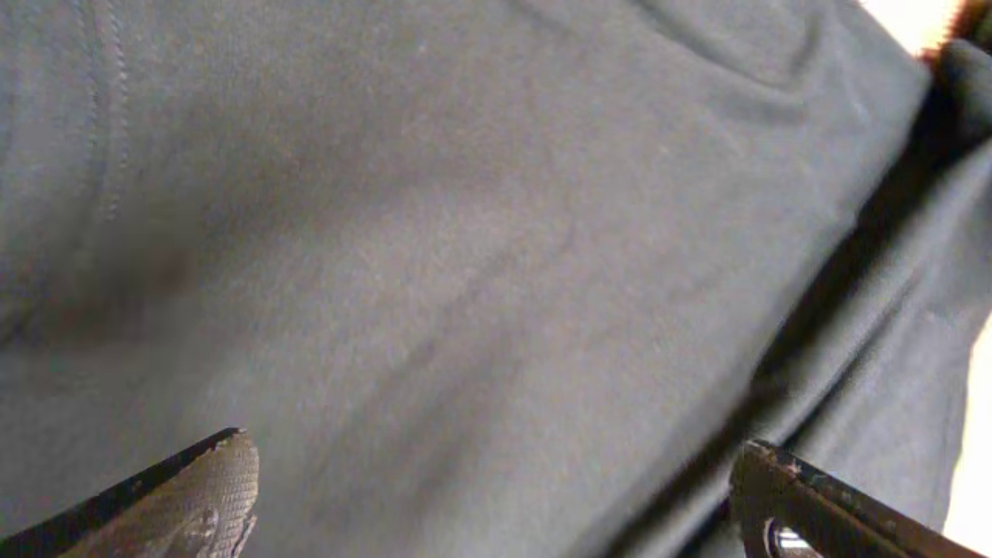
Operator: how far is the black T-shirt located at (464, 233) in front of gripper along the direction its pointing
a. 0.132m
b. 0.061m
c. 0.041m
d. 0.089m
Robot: d. 0.089m
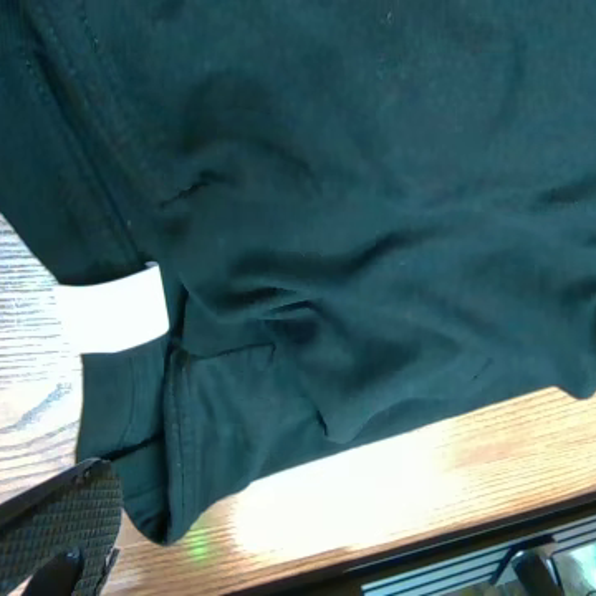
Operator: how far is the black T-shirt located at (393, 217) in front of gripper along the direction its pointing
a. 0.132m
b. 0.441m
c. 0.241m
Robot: a. 0.132m
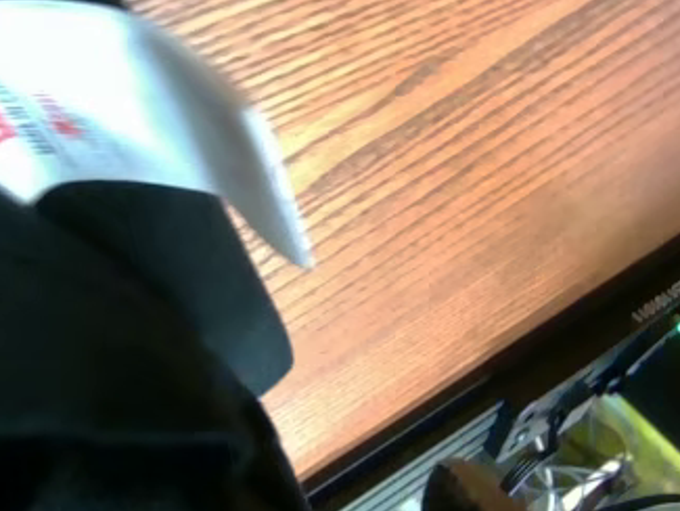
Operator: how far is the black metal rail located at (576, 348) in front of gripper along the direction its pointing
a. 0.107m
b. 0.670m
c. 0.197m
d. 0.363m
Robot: c. 0.197m
